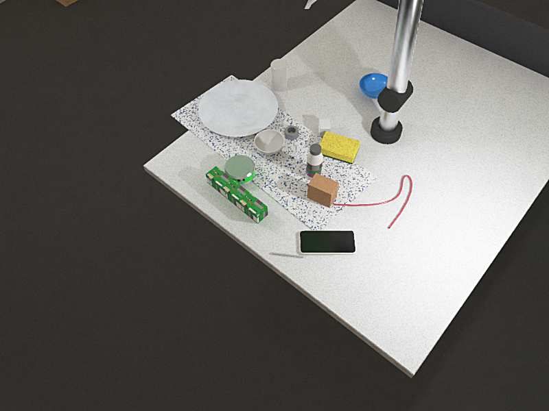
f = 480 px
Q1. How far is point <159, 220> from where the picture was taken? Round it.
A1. 2.1 m from the camera.

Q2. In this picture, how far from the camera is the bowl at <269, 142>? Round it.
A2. The camera is 1.4 m from the bowl at <269, 142>.

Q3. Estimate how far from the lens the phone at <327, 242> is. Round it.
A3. Estimated at 1.2 m.

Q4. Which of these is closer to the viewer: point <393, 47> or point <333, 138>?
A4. Point <393, 47> is in front.

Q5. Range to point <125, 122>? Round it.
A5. 2.4 m.

